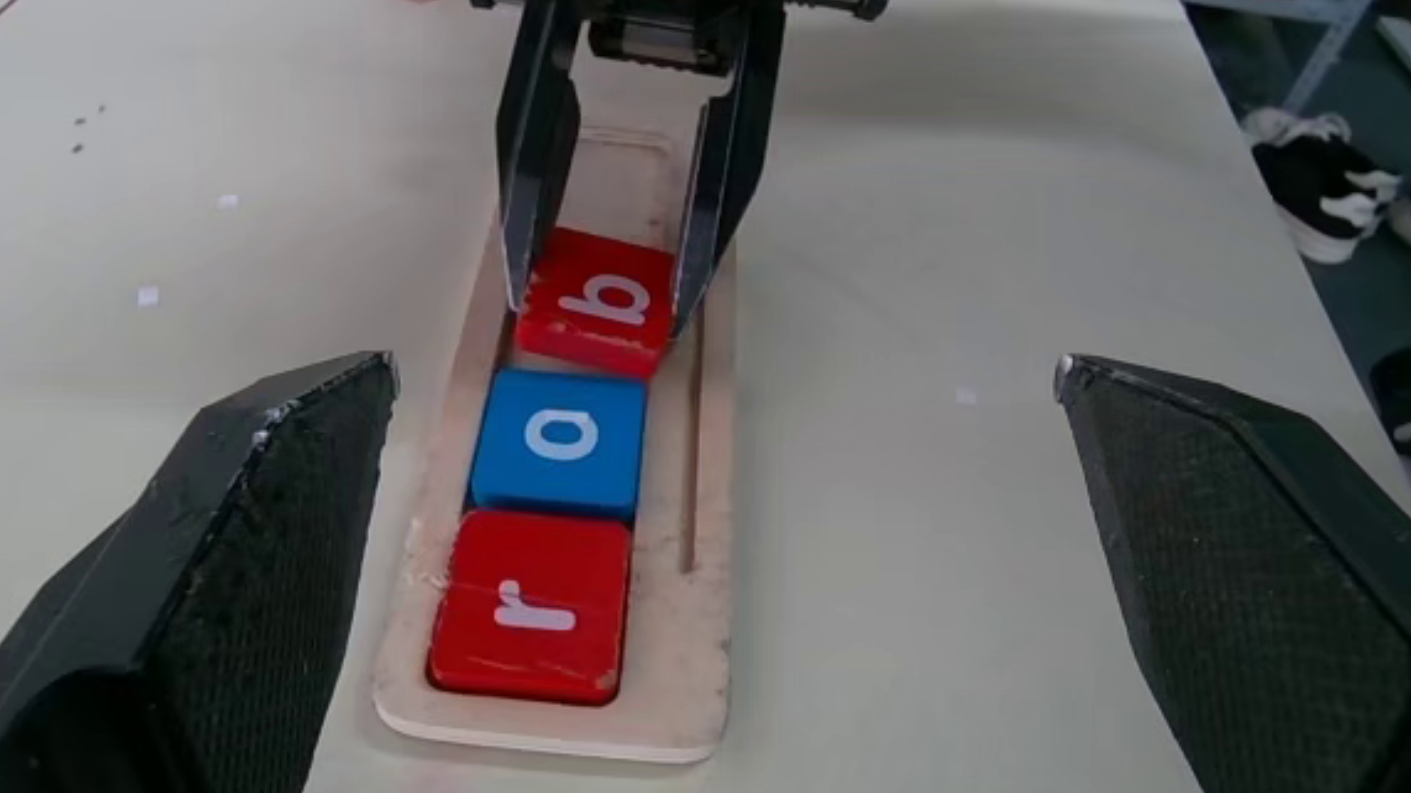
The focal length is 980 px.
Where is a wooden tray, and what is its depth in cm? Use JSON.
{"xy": [665, 715], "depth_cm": 16.1}
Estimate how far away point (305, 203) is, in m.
0.239
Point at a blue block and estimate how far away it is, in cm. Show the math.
Location: (559, 436)
Edges: (483, 434), (640, 453)
Span in the image = √((640 − 483)² + (453 − 434)²) = 158 px
True span ≈ 3.1 cm
Depth = focal length × true span / span in the image = 980 × 3.1 / 158 = 19.2 cm
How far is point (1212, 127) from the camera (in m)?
0.301
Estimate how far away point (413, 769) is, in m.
0.153
